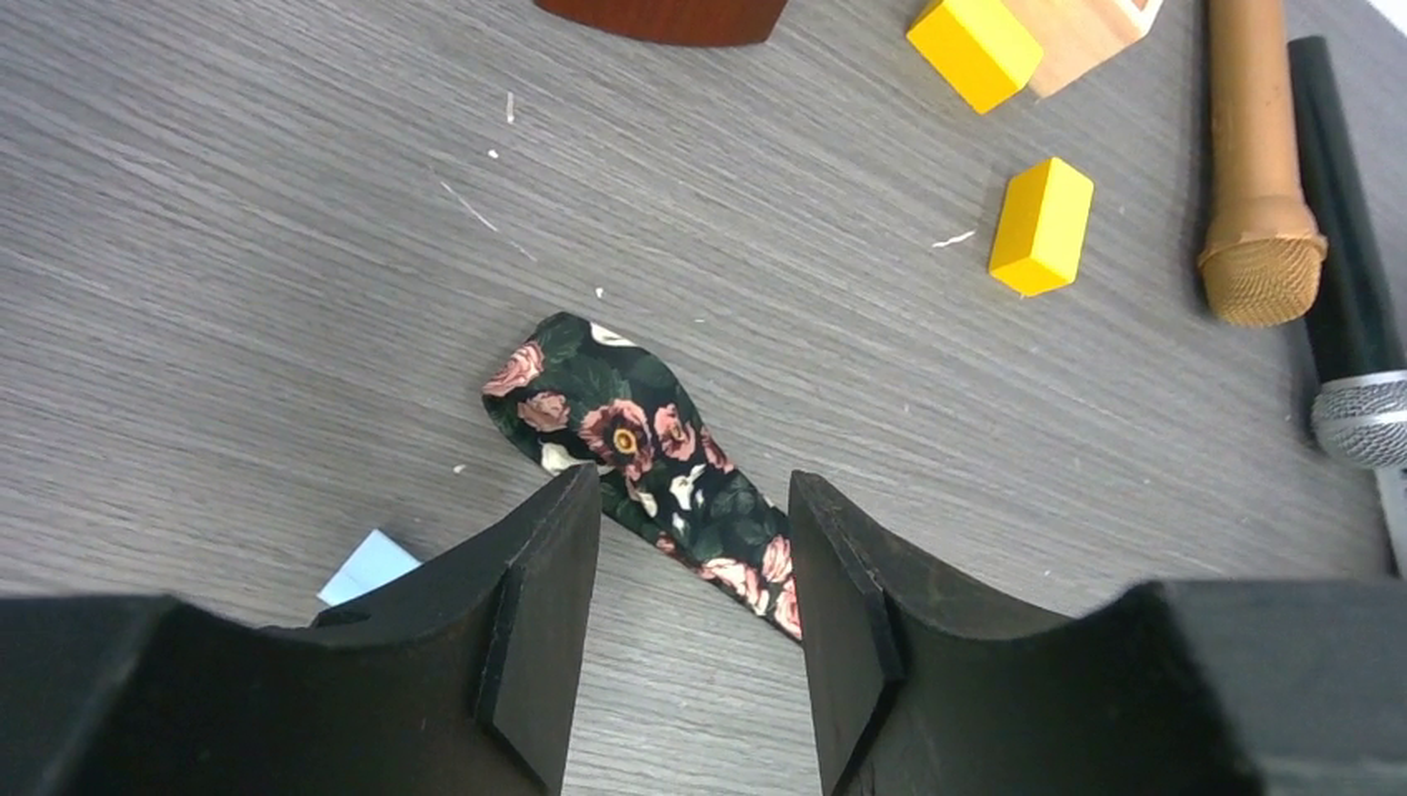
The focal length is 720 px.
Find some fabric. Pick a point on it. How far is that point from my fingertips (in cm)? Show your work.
Where the fingertips would meet: at (687, 488), depth ≈ 14.9 cm
Fabric: at (588, 402), depth ≈ 19.3 cm
Ahead = object depth - fingertip depth = 19.3 - 14.9 = 4.4 cm
Right of the fingertips ≈ -2.8 cm
Down from the fingertips ≈ -1.8 cm
Distance = √(ahead² + right² + down²) = √(4.4² + (-2.8)² + (-1.8)²) = 5.5 cm
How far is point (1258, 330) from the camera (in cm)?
38.1
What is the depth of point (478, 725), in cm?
7.0
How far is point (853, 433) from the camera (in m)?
0.27
